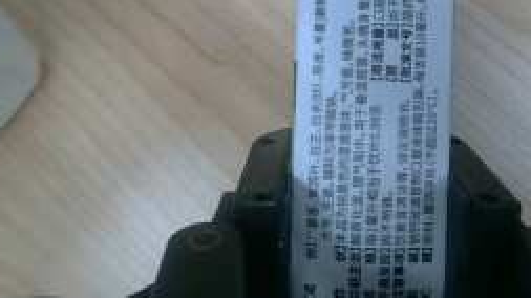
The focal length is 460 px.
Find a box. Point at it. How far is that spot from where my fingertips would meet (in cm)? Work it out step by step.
Where the fingertips would meet: at (346, 173), depth ≈ 11.2 cm
Box: at (374, 53), depth ≈ 8.1 cm
Forward = object depth - fingertip depth = 8.1 - 11.2 = -3.1 cm
Right of the fingertips ≈ 0.3 cm
Down from the fingertips ≈ -2.3 cm
Total distance = sqrt(forward^2 + right^2 + down^2) = sqrt((-3.1)^2 + 0.3^2 + (-2.3)^2) = 3.9 cm
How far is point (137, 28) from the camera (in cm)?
17.9
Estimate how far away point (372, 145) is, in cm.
8.2
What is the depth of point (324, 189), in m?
0.082
